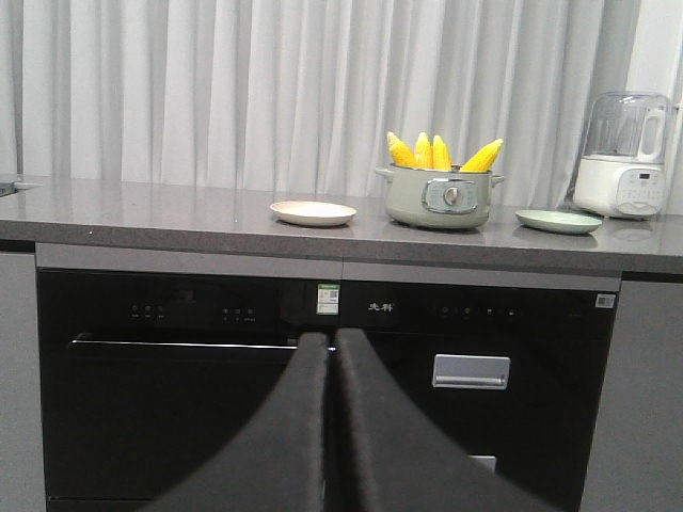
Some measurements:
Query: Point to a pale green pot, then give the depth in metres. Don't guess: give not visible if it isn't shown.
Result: 440,201, 1.11 m
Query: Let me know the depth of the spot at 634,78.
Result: The depth is 1.64 m.
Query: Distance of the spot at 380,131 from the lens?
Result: The depth is 1.58 m.
